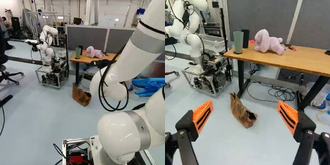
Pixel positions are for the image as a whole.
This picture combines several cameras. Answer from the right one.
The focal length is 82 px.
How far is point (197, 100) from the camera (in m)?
1.237
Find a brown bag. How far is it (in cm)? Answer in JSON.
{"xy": [244, 112], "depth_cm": 81.7}
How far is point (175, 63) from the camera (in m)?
2.203
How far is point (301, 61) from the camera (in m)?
0.681
